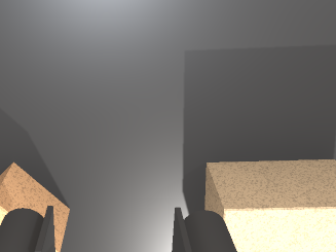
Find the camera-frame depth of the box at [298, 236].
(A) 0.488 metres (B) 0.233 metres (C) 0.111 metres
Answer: B
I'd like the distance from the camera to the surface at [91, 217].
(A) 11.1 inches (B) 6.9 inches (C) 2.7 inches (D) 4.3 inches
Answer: A
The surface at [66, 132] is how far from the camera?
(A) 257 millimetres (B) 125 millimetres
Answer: A
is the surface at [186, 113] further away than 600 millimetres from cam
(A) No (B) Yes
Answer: A
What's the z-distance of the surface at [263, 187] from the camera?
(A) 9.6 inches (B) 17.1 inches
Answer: A
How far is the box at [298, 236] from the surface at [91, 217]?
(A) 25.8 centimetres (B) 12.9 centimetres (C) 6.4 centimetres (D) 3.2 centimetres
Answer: B
